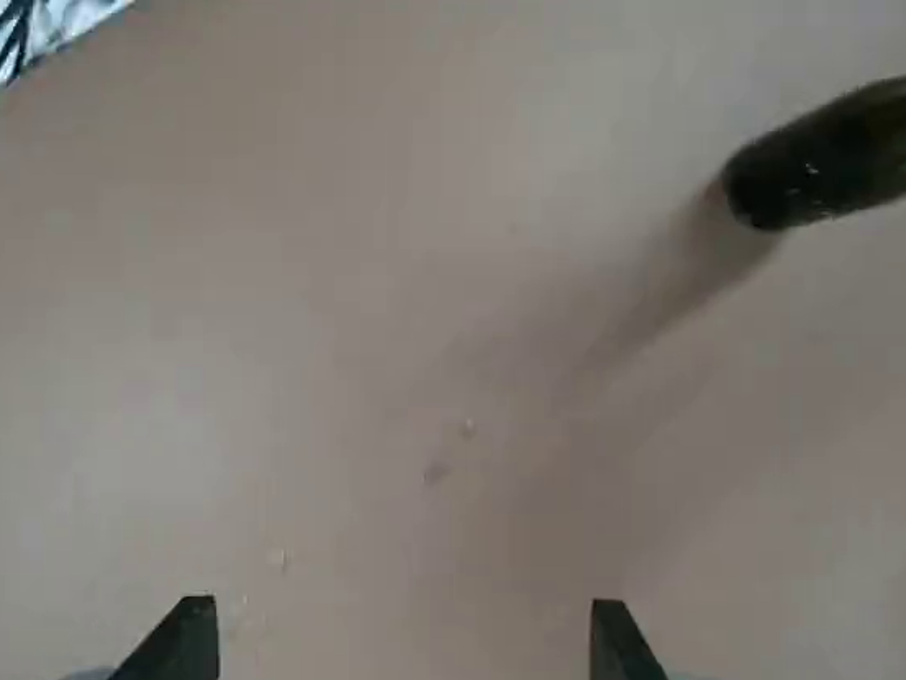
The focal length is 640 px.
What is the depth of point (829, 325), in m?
0.600
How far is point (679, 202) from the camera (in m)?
0.569
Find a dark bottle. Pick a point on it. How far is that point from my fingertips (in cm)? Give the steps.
Where the fingertips would meet: pixel (408, 608), depth ≈ 15.6 cm
Dark bottle: pixel (877, 143), depth ≈ 42.2 cm
Forward = object depth − fingertip depth = 42.2 − 15.6 = 26.6 cm
Right of the fingertips ≈ 30.0 cm
Down from the fingertips ≈ -22.4 cm
Distance = √(forward² + right² + down²) = √(26.6² + 30.0² + (-22.4)²) = 45.9 cm
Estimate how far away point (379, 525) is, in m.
0.563
